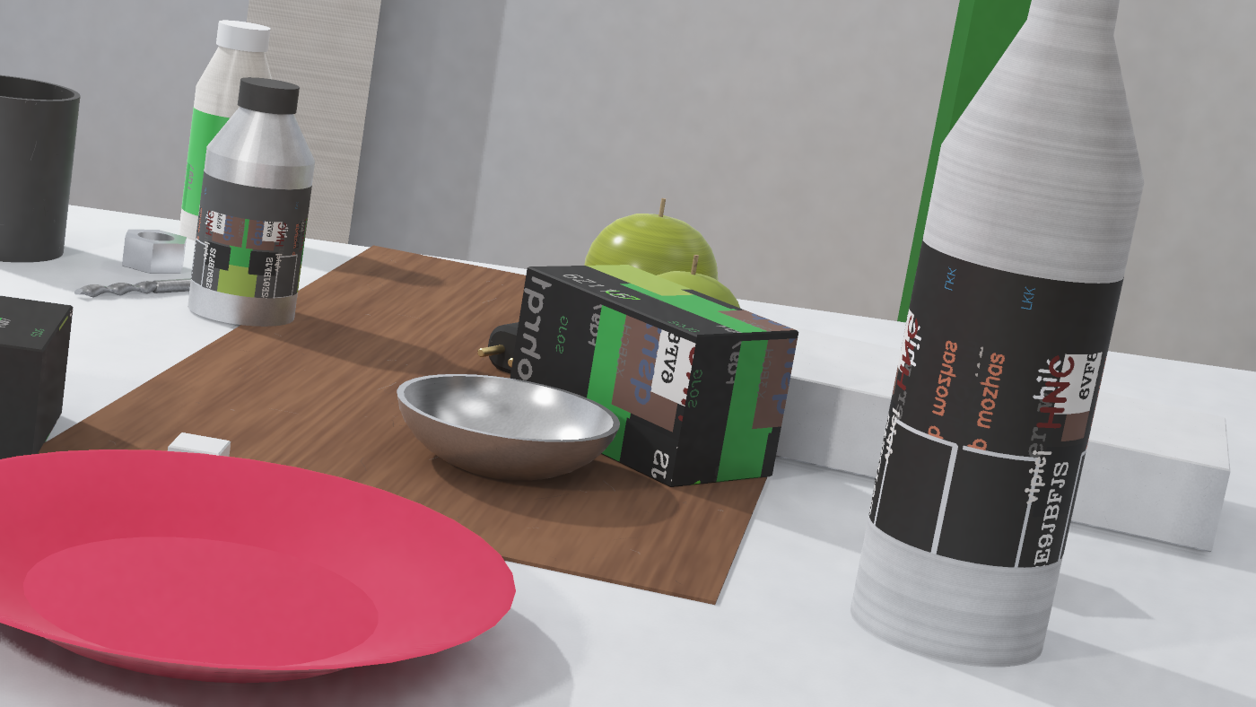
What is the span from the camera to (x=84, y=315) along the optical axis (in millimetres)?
1156

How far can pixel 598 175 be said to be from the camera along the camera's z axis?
168.92 inches

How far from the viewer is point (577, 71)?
427.4 centimetres

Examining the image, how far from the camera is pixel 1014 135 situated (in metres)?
0.834

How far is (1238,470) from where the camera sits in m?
1.233

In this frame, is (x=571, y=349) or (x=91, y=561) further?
(x=571, y=349)

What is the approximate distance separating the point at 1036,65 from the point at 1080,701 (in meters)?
0.233

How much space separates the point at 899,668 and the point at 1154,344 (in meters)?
3.201

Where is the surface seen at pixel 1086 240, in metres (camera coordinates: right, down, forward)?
(0.165, -0.041, 0.836)

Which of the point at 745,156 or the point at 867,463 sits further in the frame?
the point at 745,156

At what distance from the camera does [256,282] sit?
117.8 centimetres

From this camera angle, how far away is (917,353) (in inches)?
34.07

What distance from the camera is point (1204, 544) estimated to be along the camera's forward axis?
106.6 cm

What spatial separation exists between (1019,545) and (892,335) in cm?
56.7

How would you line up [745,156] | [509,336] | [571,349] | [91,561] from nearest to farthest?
1. [91,561]
2. [571,349]
3. [509,336]
4. [745,156]

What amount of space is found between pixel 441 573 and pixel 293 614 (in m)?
0.060

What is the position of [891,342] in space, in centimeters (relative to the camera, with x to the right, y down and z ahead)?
(15.9, -0.7, 140.3)
